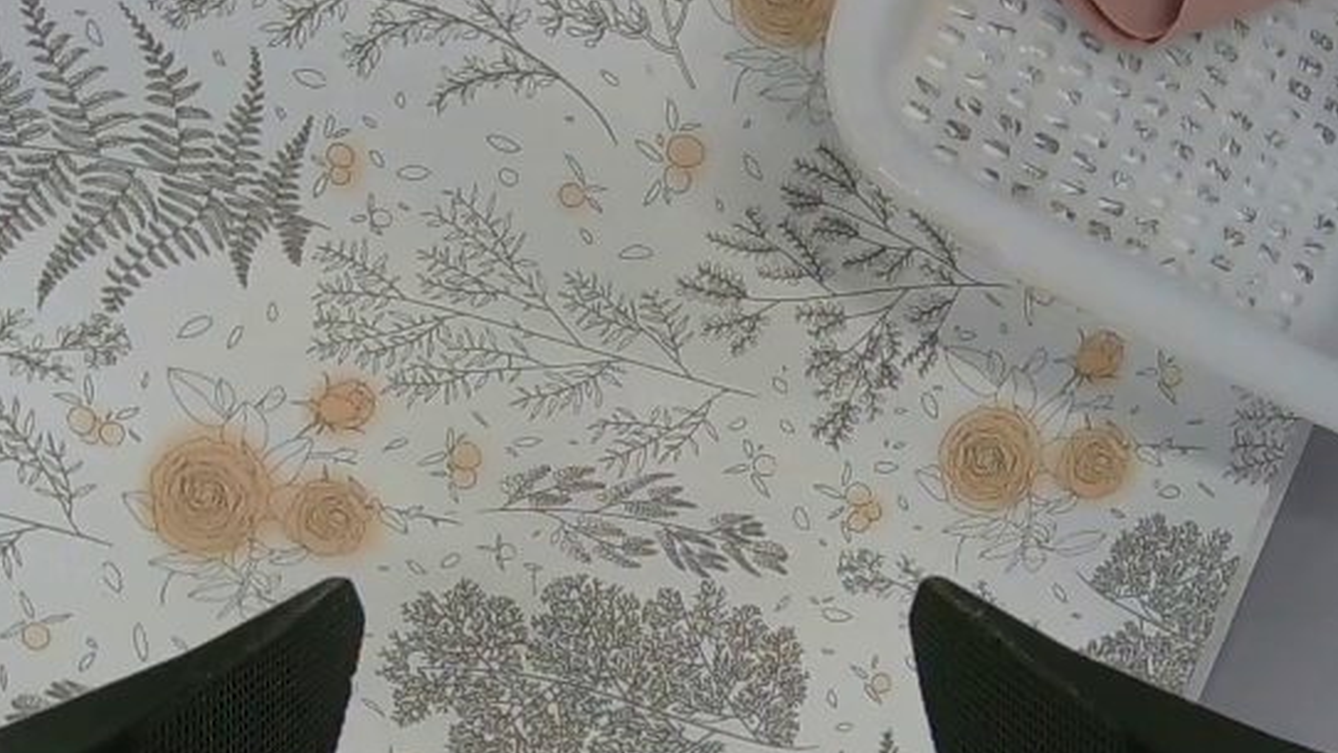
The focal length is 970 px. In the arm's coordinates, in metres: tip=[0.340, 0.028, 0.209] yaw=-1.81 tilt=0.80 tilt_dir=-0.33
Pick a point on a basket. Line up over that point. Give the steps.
Basket: at (1136, 144)
Going straight down, the gripper lands at: (588, 487)
Gap right in the picture ~ 0.197 m
Gap up in the picture ~ 0.124 m
Picture right, in the arm's axes = (cos(yaw), sin(yaw)) = (cos(-1.81), sin(-1.81)) = (-0.237, -0.972)
Picture up, in the arm's axes = (-sin(yaw), cos(yaw)) = (0.972, -0.237)
Move = gap right * picture right + gap up * picture up = 0.197 * (-0.237, -0.972) + 0.124 * (0.972, -0.237) = (0.074, -0.221) m
Goal = tip + move = (0.340, 0.028) + (0.074, -0.221) = (0.414, -0.193) m
Length of the move = sqrt(0.074**2 + (-0.221)**2) = 0.233 m
Already lined up (within 0.02 m)? 0.233 >= 0.02, so no
